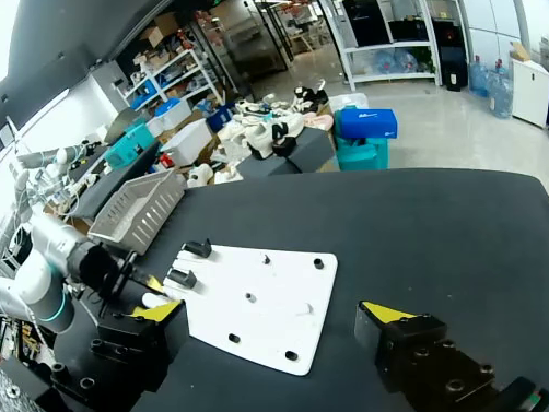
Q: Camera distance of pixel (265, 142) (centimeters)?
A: About 81.0 centimeters.
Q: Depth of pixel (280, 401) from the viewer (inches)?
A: About 7.3 inches.
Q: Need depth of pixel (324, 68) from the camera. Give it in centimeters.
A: About 374.4 centimeters.
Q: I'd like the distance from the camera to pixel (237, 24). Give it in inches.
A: About 154.3 inches.
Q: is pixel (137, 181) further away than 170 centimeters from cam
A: Nope.
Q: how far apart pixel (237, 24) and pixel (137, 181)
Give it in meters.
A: About 5.135 meters.
